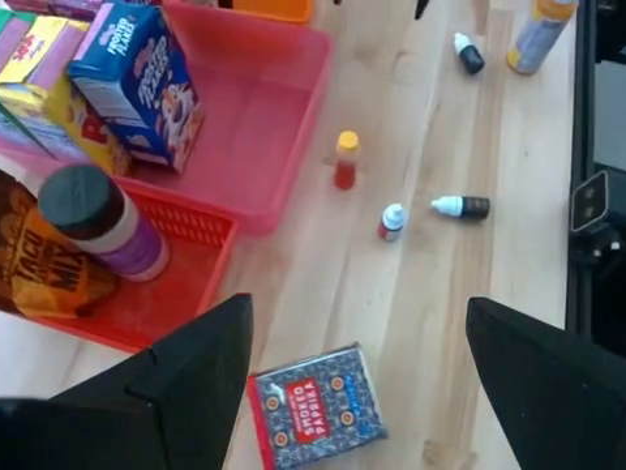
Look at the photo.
<question>how far do my fingers have to go to hit the red box located at (x=320, y=405), each way
(in cm) Round it. Just the number. Use signs: + is right and up and forward.</question>
<answer>-1, -14, 13</answer>
<question>What horizontal-and-vertical displacement aligns the gripper with the blue box located at (x=144, y=85)? (in cm) Round it. Just the number. Count right and up as positive.</question>
<answer>-14, 6</answer>
<question>How far does the hand have to reach forward to get level with the blue box located at (x=144, y=85)? (in cm) Round it. Just the number.</question>
<answer>23</answer>
